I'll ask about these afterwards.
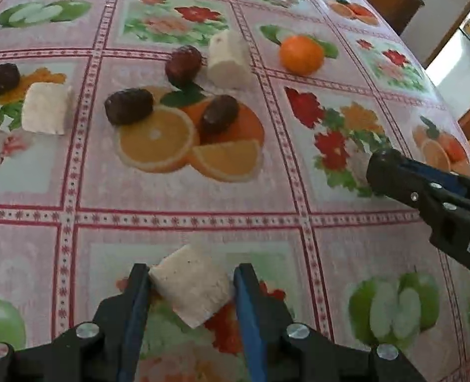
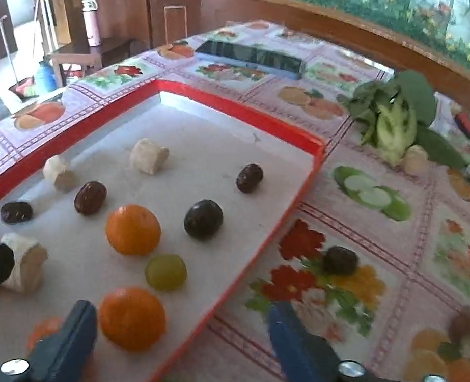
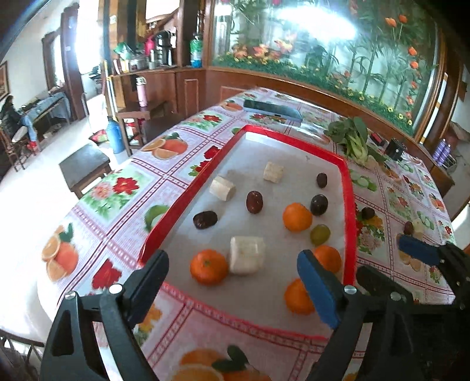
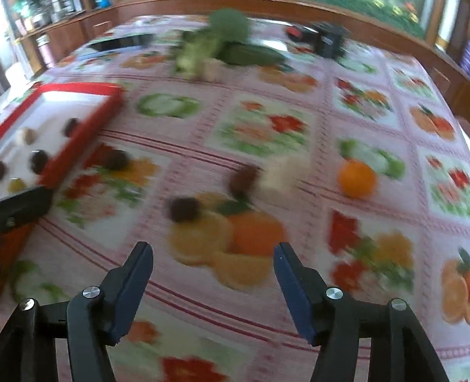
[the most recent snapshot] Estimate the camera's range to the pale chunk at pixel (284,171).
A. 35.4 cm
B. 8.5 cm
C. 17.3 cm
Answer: C.
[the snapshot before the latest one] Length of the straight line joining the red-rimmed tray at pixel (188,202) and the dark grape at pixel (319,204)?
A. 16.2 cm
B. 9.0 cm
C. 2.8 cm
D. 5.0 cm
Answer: A.
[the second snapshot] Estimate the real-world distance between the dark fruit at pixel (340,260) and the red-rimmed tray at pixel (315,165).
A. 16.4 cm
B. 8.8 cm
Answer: B.
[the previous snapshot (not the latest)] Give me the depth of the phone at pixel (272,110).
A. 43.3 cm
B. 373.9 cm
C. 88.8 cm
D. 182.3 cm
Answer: A.
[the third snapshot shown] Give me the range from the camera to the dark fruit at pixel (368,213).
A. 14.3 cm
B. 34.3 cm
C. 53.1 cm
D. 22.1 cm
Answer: D.
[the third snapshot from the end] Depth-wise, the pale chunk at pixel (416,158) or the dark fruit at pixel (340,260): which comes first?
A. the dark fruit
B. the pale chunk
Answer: A.
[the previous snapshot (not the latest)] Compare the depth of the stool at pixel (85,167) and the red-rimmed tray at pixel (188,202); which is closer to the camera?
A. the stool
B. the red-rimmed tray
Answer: B.
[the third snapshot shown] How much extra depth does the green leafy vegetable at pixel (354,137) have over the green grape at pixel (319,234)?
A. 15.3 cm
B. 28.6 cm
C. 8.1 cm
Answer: A.
